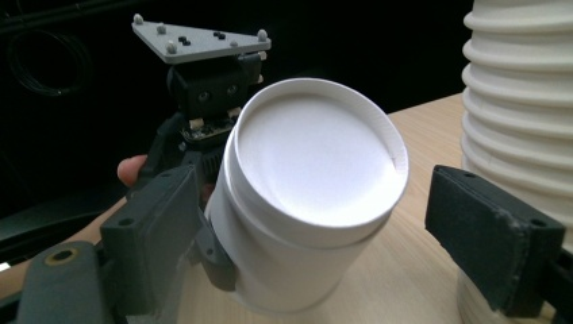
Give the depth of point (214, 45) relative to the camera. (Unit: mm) Point (214, 45) sits 169 millimeters from the camera.
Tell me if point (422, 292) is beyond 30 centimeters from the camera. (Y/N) N
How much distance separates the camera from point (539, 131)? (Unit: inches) From the lens, point (539, 131) is about 4.1 inches away.
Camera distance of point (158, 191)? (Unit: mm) From the viewpoint of this photo, point (158, 191) is 78 millimeters away.
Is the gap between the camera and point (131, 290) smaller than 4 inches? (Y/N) Y
